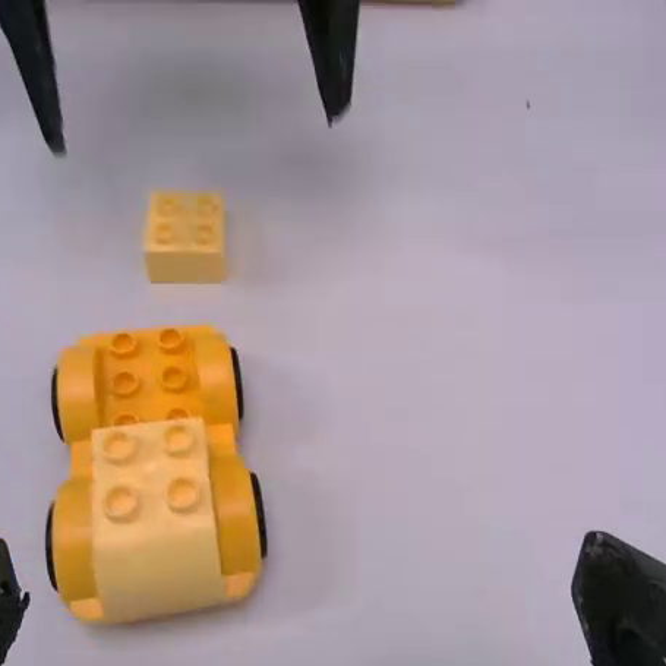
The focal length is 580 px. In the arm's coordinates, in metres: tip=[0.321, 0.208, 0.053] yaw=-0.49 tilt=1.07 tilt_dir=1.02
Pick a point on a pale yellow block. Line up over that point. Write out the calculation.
Pale yellow block: pixel (155, 552)
Spot straight below the gripper: (264, 654)
Gap right in the picture ≈ -0.031 m
Gap up in the picture ≈ 0.018 m
Picture right, in the arm's axes = (cos(yaw), sin(yaw)) = (cos(-0.49), sin(-0.49)) = (0.882, -0.471)
Picture up, in the arm's axes = (-sin(yaw), cos(yaw)) = (0.471, 0.882)
Move = gap right × picture right + gap up × picture up = -0.031 × (0.882, -0.471) + 0.018 × (0.471, 0.882) = (-0.019, 0.030) m
Goal = tip + move = (0.321, 0.208) + (-0.019, 0.030) = (0.302, 0.238) m
Distance to move = √((-0.019)² + 0.030²) = 0.036 m
Already lined up (within 0.02 m)? 0.036 ≥ 0.02, so no
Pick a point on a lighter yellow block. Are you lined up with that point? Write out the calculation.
Lighter yellow block: pixel (185, 226)
Spot straight below the gripper: (264, 654)
Gap right in the picture ≈ -0.038 m
Gap up in the picture ≈ 0.156 m
Picture right, in the arm's axes = (cos(yaw), sin(yaw)) = (cos(-0.49), sin(-0.49)) = (0.882, -0.471)
Picture up, in the arm's axes = (-sin(yaw), cos(yaw)) = (0.471, 0.882)
Move = gap right × picture right + gap up × picture up = -0.038 × (0.882, -0.471) + 0.156 × (0.471, 0.882) = (0.040, 0.155) m
Goal = tip + move = (0.321, 0.208) + (0.040, 0.155) = (0.361, 0.363) m
Distance to move = √(0.040² + 0.155²) = 0.160 m
Lined up (within 0.02 m)? 0.160 ≥ 0.02, so no
